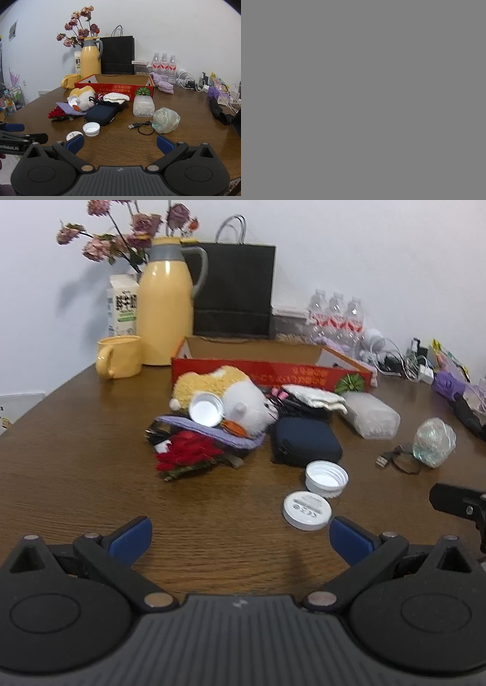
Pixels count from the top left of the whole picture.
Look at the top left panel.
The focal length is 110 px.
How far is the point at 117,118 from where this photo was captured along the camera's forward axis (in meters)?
0.33

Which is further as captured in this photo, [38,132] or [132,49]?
[132,49]

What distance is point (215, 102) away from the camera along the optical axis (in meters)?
0.38

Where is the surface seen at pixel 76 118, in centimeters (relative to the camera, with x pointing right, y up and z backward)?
(-13.5, -3.1, -32.3)

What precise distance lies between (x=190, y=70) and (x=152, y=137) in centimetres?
76.2

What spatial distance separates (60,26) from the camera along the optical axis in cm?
76.9

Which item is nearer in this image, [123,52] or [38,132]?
[38,132]

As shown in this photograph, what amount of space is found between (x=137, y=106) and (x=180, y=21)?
80.8cm

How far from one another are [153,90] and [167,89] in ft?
0.62

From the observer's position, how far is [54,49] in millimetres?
896

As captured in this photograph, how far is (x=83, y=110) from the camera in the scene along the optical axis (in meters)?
0.34

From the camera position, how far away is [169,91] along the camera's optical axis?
21.36 inches

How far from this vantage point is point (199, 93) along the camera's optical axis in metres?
0.60

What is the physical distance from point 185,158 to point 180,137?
0.20 m

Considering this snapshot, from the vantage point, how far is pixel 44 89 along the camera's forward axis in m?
1.16

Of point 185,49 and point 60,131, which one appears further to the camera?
point 185,49

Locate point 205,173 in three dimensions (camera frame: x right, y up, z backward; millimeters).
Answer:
(47, -36, -40)
